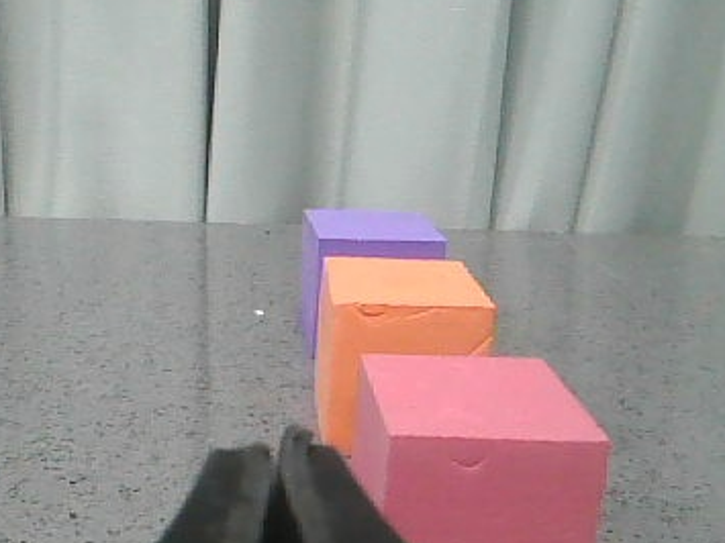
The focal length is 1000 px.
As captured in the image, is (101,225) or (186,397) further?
(101,225)

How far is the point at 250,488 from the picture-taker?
10.6 cm

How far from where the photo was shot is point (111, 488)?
343 mm

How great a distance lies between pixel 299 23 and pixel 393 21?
2.58 inches

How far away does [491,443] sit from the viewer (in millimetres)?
268

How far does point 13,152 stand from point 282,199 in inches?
7.81

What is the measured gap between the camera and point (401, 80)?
71.8cm

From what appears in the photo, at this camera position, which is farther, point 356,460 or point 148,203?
point 148,203

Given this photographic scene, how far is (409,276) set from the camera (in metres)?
0.401

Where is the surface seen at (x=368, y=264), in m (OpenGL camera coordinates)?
(0.002, 0.003, -0.412)

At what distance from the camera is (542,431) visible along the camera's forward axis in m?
0.274

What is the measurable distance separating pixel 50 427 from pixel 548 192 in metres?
0.470

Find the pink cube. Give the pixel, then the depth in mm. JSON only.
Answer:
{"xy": [485, 486], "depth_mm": 271}

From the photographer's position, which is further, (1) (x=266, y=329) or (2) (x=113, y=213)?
(2) (x=113, y=213)

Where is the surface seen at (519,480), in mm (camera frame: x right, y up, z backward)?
(42, -56, -271)

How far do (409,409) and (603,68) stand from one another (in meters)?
0.521

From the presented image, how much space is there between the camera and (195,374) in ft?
1.468

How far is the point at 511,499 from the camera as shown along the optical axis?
27.3 cm
